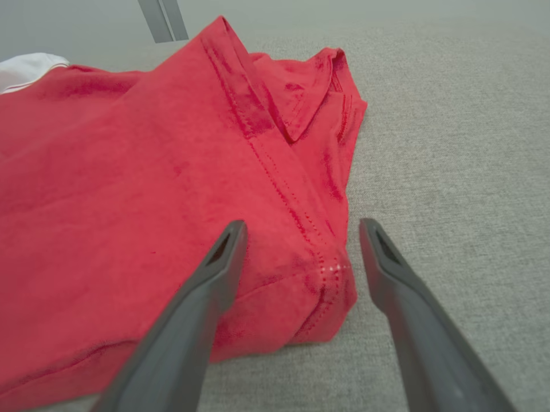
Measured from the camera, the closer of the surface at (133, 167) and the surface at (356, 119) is the surface at (133, 167).
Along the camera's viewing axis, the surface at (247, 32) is 33.8 cm out.
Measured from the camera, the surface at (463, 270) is 12.0 cm away.
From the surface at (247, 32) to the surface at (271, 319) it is 34.5 cm.
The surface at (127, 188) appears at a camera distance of 15.1 cm.
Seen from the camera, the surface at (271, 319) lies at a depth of 10.1 cm.
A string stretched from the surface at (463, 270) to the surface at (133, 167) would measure 17.2 cm.
